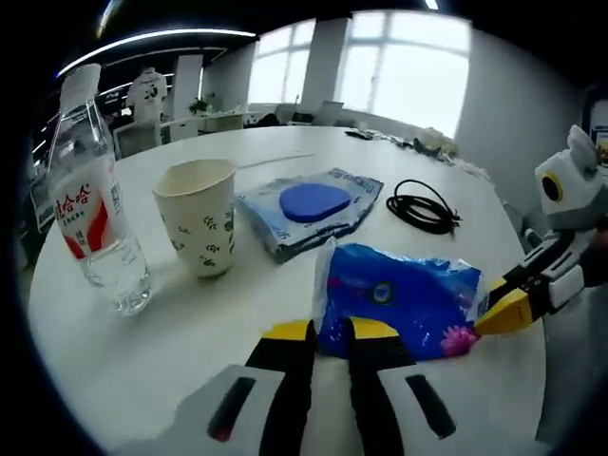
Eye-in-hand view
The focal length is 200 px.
Give me the depth of the paper cup at (197, 228).
a. 4.2 in
b. 1.2 in
c. 1.8 in
d. 2.8 in
a.
What's the z-distance of pixel (302, 203) from the camera?
a. 19.8 in
b. 9.4 in
c. 41.4 in
b.
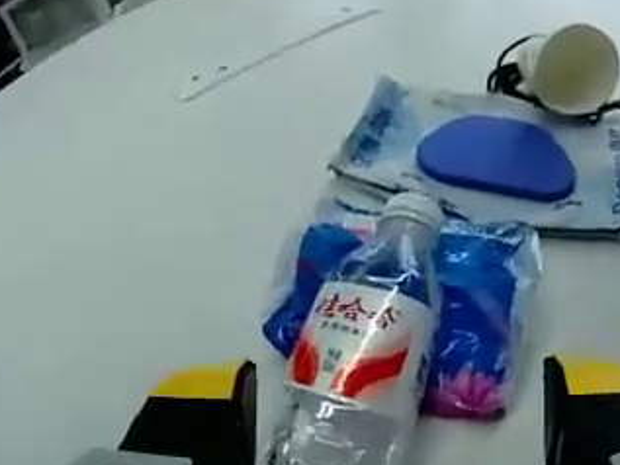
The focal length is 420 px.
Give me the depth of the blue packet at (474, 323).
a. 4.7 in
b. 11.0 in
c. 7.2 in
d. 16.8 in
c.
What's the z-distance of the tipped paper cup at (574, 67) from the camera?
a. 9.3 in
b. 2.2 in
c. 19.1 in
d. 4.6 in
a.
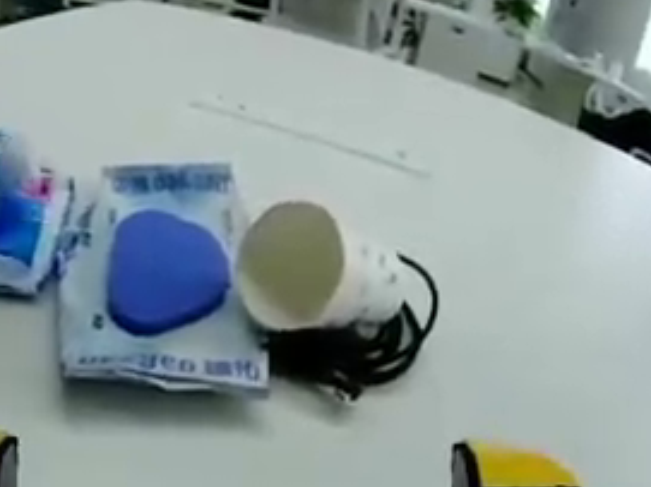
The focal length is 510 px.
Give me the depth of pixel (508, 1).
a. 241.4 in
b. 127.9 in
b.
What's the z-distance of the pouch at (162, 274) from the camera?
a. 21.2 in
b. 11.5 in
b.
